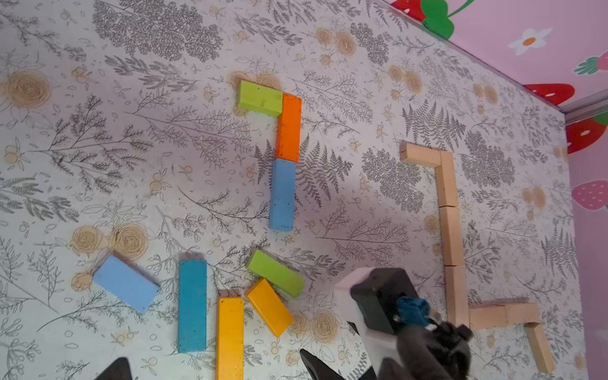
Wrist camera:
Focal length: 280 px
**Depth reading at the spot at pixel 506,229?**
58.4 centimeters, roughly.

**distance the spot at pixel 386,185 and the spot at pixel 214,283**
Roughly 29.7 centimeters.

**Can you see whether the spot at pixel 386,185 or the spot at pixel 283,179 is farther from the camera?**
The spot at pixel 386,185 is deeper.

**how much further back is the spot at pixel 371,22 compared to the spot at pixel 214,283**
22.6 centimeters.

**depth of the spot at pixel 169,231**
I'd estimate 29.4 centimeters.

